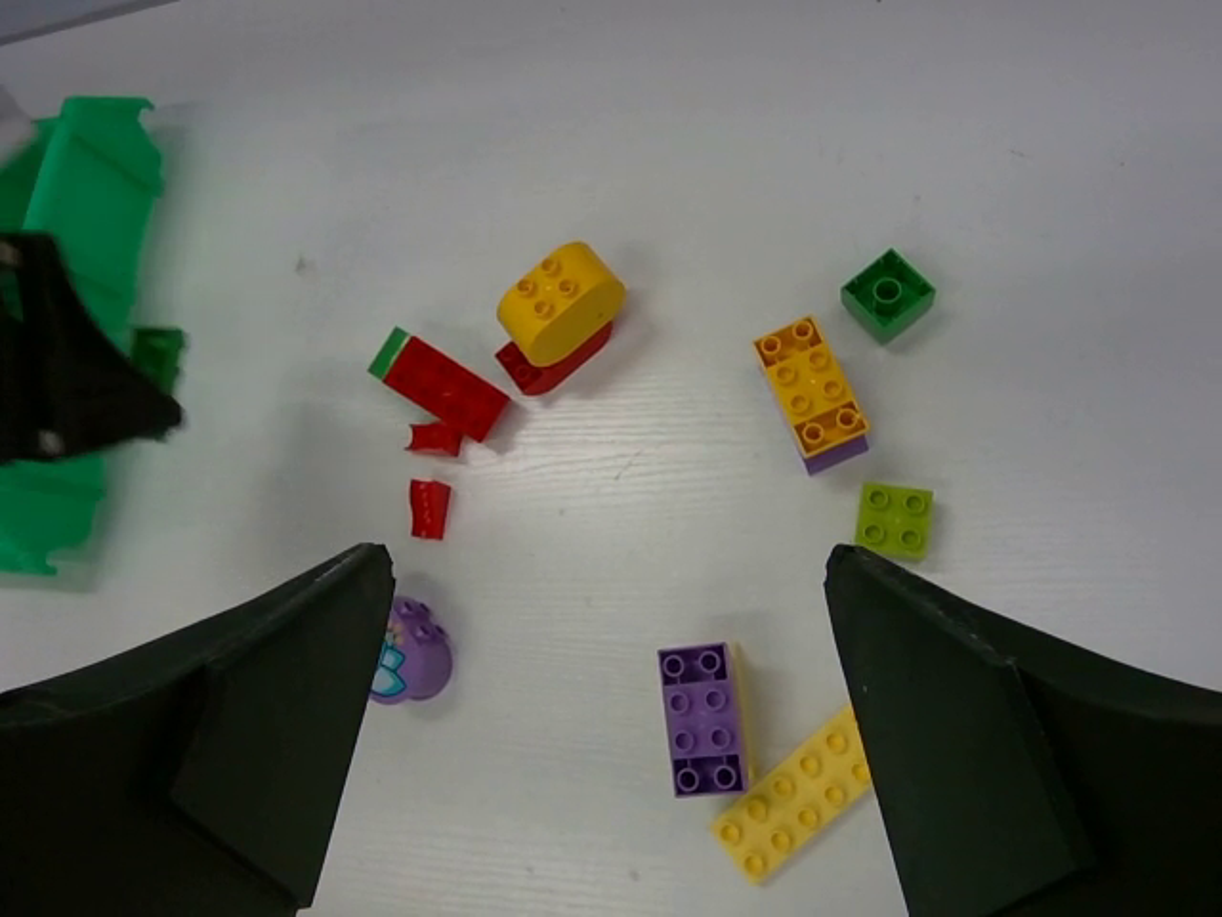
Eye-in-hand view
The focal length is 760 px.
**Question:** Can the hand, opened 0.02 metres, get around the purple brick located at <701, 707>? Return a boolean.
**Answer:** False

**Question:** For a two-finger grasp, how wide is the yellow rounded brick located at <558, 306> (m)?
**Answer:** 0.061

**Question:** What size is the purple brick located at <701, 707> along its longest edge (m)?
**Answer:** 0.061

